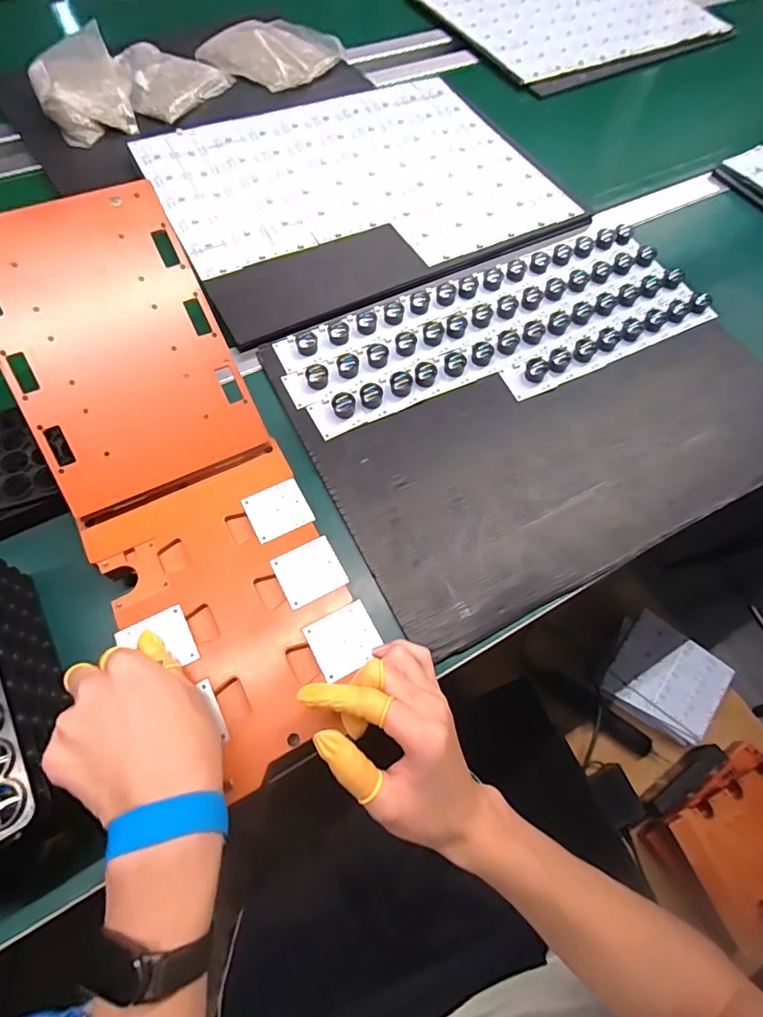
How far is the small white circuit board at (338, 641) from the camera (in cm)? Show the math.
Opposite edges: (315, 659), (375, 627)
Physical size ≈ 4.9 cm
Apparent size = √((375 − 315)² + (659 − 627)²) = 68 px
Focal length ≈ 500 px
Distance from the camera = focal length × physical size ÷ apparent size = 500 × 4.9 ÷ 68 = 36.0 cm
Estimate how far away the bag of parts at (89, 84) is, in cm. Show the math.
Opposite edges: (74, 33), (133, 135)
Physical size ≈ 15.8 cm
Apparent size = √((133 − 74)² + (135 − 33)²) = 118 px
Distance from the camera = focal length × physical size ÷ apparent size = 500 × 15.8 ÷ 118 = 66.9 cm
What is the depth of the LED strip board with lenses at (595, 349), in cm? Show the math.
Opposite edges: (506, 385), (709, 296)
Physical size ≈ 24.0 cm
Apparent size = √((709 − 506)² + (385 − 296)²) = 222 px
Distance from the camera = focal length × physical size ÷ apparent size = 500 × 24.0 ÷ 222 = 54.1 cm
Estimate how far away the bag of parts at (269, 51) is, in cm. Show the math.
Opposite edges: (195, 57), (344, 48)
Physical size ≈ 22.7 cm
Apparent size = √((344 − 195)² + (57 − 48)²) = 149 px
Distance from the camera = focal length × physical size ÷ apparent size = 500 × 22.7 ÷ 149 = 76.2 cm
